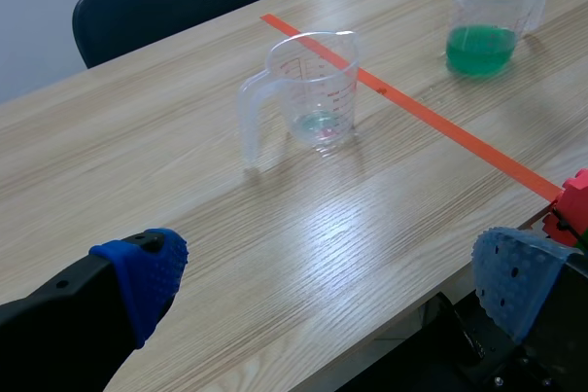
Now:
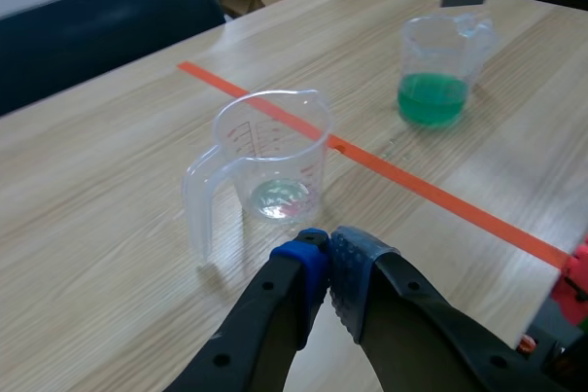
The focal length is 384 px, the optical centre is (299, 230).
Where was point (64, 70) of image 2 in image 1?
[173, 19]
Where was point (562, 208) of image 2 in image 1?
[576, 154]
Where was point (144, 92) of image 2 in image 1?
[231, 39]
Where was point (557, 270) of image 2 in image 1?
[547, 202]
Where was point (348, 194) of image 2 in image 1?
[378, 126]
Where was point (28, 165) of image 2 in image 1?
[139, 90]
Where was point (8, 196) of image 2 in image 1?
[123, 110]
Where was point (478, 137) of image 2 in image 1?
[517, 87]
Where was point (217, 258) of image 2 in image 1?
[261, 164]
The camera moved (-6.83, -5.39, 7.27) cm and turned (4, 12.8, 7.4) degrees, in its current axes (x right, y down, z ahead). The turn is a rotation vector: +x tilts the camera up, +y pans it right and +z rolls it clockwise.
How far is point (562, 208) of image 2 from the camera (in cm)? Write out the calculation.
Same point in image 1: (576, 154)
Lens distortion: small
Without the rotation = (576, 154) rotated by (-4, -12.8, -7.4) degrees = (451, 163)
Disparity in x = 451 - 562 = -111 px
Pixels from centre = 451 - 299 = 152 px
Depth = (focal length · move right - pixels from centre · move ahead) / disparity = (384 · (-6.83) - 152 · 7.27) / (-111) = (-2622.72 - 1105.04) / (-111) = -3727.76 / (-111) = 33.6 cm
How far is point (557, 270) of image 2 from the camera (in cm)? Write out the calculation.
Same point in image 1: (547, 202)
Lens distortion: small
Without the rotation = (547, 202) rotated by (-4, -12.8, -7.4) degrees = (435, 207)
Disparity in x = 435 - 557 = -122 px
Pixels from centre = 435 - 299 = 136 px
Depth = (focal length · move right - pixels from centre · move ahead) / disparity = (384 · (-6.83) - 136 · 7.27) / (-122) = (-2622.72 - 988.72) / (-122) = -3611.44 / (-122) = 29.6 cm
